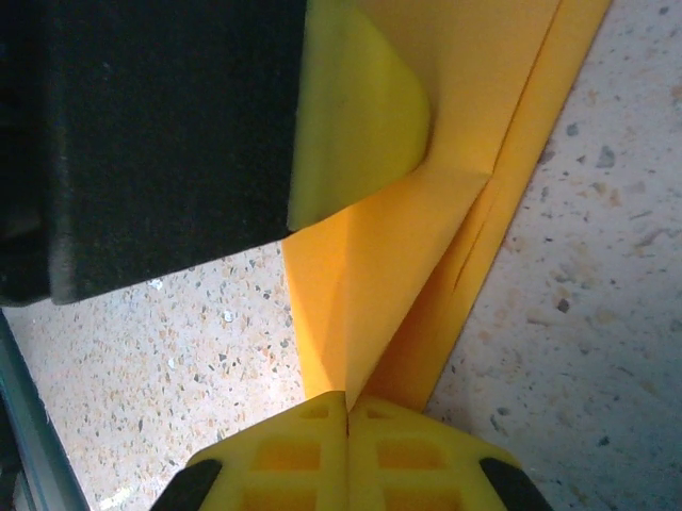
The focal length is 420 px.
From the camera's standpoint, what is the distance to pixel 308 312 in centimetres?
11.1

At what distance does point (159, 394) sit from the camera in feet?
0.54

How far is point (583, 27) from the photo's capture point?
72 mm

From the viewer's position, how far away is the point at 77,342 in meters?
0.23

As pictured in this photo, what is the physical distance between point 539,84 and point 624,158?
0.02 metres

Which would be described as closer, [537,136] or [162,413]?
[537,136]

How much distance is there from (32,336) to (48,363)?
46mm

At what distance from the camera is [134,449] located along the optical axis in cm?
17.3

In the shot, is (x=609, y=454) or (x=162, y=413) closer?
(x=609, y=454)

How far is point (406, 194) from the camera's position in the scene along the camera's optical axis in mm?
91

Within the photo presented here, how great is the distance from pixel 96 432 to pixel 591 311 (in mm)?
223

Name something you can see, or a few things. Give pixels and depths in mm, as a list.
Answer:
- speckled table [597,277]: 69 mm

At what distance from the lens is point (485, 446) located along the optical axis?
0.219 ft

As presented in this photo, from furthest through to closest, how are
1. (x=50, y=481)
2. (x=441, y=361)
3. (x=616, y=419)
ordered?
1. (x=50, y=481)
2. (x=441, y=361)
3. (x=616, y=419)

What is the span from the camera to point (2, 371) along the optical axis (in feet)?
1.16

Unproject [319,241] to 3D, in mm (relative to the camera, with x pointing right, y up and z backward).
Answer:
(-6, 5, -108)

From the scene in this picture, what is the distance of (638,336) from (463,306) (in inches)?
1.15

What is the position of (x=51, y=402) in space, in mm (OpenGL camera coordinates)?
(-177, -87, -251)
